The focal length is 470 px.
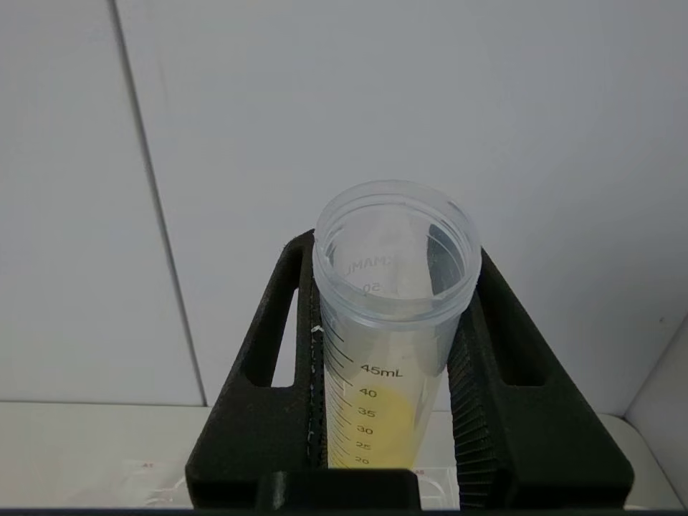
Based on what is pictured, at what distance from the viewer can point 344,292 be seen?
0.298ft

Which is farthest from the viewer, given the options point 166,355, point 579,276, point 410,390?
point 166,355

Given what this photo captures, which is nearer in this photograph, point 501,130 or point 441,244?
point 441,244

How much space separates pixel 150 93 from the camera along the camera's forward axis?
0.26 metres

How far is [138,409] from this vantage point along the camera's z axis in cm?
43.1

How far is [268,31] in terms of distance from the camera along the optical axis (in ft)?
0.81

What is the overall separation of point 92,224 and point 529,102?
0.950 feet

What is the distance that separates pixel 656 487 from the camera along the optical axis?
38.5cm

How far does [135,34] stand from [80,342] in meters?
0.26

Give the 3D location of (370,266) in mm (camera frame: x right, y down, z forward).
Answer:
(7, 2, 118)

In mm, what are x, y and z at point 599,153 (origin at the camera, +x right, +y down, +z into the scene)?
(158, -65, 289)

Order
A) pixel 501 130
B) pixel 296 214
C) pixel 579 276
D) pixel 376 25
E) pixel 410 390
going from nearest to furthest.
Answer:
pixel 410 390 < pixel 376 25 < pixel 501 130 < pixel 296 214 < pixel 579 276

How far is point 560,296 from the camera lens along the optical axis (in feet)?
1.16

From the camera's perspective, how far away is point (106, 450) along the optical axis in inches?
15.56

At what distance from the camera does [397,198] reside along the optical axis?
0.362ft

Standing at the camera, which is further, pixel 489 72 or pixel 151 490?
pixel 151 490

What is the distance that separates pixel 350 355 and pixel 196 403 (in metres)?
0.38

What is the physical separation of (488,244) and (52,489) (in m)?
0.39

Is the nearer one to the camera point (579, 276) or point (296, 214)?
point (296, 214)

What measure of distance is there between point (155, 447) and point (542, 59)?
0.41 metres

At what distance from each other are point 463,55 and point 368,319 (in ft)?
0.70

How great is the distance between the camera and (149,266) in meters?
0.34

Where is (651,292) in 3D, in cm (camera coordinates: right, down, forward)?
(23.4, 2.7, 35.4)
